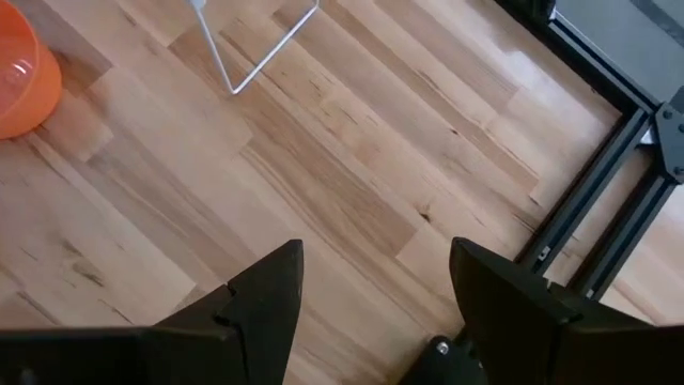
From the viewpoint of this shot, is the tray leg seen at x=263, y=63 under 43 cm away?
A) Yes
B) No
A) Yes
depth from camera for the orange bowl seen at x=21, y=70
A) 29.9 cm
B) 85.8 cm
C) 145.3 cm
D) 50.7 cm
A) 29.9 cm
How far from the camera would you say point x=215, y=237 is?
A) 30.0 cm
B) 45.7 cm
A) 30.0 cm
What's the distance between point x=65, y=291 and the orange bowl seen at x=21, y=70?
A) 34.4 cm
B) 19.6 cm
B) 19.6 cm
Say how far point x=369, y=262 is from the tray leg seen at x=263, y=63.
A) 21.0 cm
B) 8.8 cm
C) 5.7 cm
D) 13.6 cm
A) 21.0 cm
